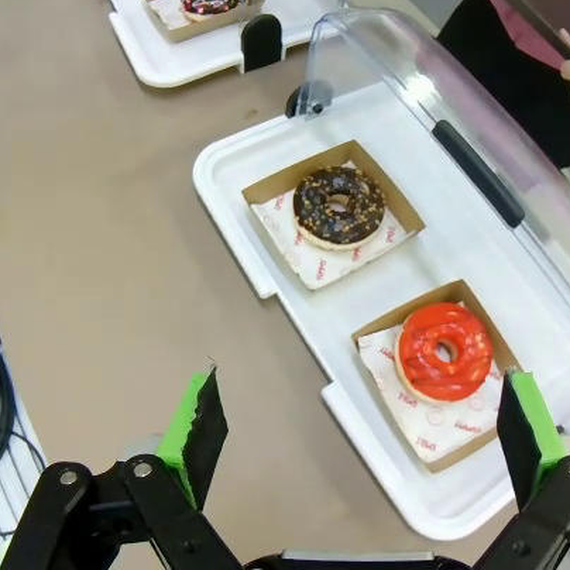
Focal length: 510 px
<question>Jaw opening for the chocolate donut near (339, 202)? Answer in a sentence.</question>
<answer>The true width of the chocolate donut near (339, 202) is 9.0 cm.</answer>
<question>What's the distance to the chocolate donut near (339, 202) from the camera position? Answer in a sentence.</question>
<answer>The camera depth at the chocolate donut near (339, 202) is 51.0 cm.</answer>
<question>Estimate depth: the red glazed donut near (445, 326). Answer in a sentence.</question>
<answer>Relative to the camera, the red glazed donut near (445, 326) sits at a depth of 45.7 cm.</answer>
